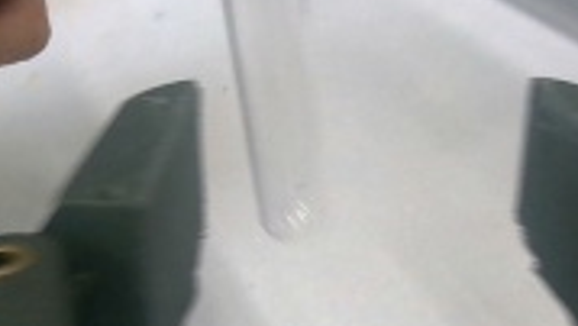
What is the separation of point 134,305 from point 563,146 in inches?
2.24

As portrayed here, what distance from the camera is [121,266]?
3.03 inches

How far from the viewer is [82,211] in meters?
0.075

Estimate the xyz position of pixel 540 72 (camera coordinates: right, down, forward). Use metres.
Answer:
(0.095, -0.034, 0.262)

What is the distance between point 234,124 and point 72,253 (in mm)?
205

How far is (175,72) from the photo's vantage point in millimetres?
313

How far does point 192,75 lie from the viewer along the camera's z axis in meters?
0.308

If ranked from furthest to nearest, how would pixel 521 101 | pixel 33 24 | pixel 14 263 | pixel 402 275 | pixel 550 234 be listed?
1. pixel 521 101
2. pixel 402 275
3. pixel 33 24
4. pixel 550 234
5. pixel 14 263

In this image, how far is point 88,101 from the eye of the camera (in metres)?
0.313

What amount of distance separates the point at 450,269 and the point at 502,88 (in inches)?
3.28

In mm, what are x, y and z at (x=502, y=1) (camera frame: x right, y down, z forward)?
(91, -69, 296)

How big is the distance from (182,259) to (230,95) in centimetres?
20.5

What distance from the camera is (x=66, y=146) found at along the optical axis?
0.966 ft

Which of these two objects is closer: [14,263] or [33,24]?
[14,263]

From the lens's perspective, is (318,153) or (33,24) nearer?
(33,24)

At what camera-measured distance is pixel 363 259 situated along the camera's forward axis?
22.1cm

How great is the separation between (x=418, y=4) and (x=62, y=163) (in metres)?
0.166

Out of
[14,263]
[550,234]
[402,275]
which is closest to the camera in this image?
[14,263]

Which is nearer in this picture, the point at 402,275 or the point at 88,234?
the point at 88,234

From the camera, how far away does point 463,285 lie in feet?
0.678

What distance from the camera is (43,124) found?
12.15 inches

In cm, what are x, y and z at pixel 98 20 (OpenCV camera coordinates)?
(-9.7, -7.3, 36.0)

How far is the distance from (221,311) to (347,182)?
6.2 centimetres
